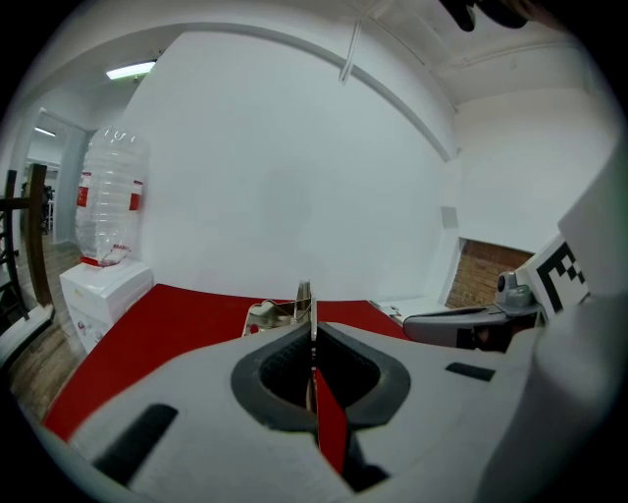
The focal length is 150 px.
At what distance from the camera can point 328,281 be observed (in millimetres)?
784

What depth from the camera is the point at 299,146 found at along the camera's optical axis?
23.18 inches

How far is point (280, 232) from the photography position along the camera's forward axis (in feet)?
2.100

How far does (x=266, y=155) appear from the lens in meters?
0.549

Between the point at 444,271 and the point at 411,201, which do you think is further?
the point at 444,271

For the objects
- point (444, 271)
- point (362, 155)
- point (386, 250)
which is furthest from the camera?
point (444, 271)

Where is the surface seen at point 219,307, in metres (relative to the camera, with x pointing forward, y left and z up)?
(0.509, 0.377, -0.223)

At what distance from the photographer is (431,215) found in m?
1.053

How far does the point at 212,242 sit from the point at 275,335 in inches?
24.00

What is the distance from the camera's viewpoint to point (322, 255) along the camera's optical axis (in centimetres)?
74.0

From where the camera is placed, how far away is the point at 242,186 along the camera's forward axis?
54.3 centimetres

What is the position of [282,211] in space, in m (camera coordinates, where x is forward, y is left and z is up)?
(0.625, 0.140, 0.170)

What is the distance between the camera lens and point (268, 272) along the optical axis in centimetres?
65.5

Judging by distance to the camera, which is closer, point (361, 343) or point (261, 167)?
point (361, 343)

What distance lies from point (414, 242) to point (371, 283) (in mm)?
498

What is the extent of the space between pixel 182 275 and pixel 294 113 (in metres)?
0.889

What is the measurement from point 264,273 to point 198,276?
11.55 inches

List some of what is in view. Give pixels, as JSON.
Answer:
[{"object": "clip", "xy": [284, 312]}]
